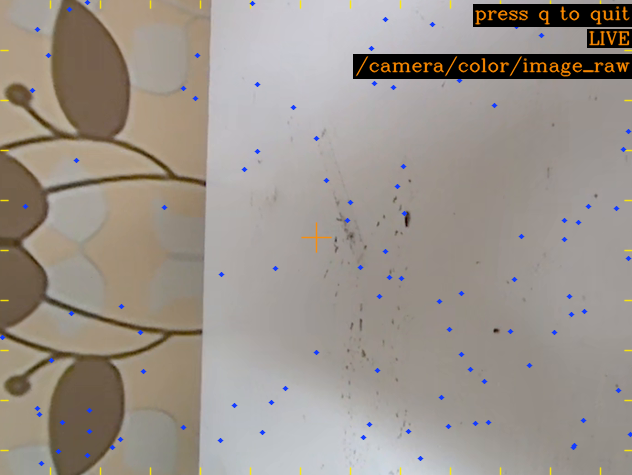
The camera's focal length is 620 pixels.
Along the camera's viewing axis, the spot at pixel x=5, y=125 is 66.1 centimetres out.
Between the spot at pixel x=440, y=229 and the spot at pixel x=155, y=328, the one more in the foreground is the spot at pixel x=440, y=229.
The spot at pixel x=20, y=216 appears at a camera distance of 66.2 centimetres.
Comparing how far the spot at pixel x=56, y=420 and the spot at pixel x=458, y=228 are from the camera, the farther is the spot at pixel x=56, y=420.
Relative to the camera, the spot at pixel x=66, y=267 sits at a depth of 67.0 centimetres.
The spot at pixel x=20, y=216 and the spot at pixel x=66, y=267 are 5.0 centimetres apart.
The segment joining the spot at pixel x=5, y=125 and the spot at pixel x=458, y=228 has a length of 52.9 centimetres.
